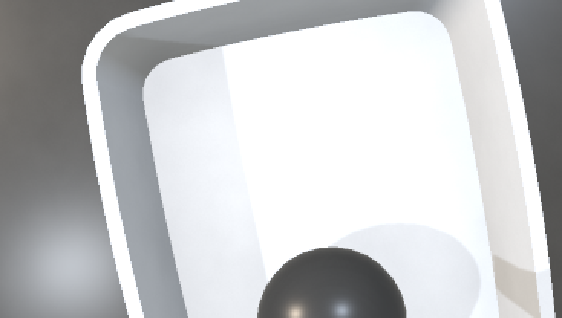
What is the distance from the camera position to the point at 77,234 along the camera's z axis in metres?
0.277

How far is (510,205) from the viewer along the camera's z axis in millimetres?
218

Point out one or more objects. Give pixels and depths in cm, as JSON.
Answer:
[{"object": "bin", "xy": [375, 168], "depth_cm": 26.4}]

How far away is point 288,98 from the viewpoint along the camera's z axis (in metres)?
0.268

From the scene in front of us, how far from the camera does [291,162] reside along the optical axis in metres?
0.267

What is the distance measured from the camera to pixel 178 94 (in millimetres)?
273

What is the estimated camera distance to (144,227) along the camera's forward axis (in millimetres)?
236

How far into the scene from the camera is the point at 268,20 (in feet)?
0.801

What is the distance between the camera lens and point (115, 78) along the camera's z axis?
23.5cm
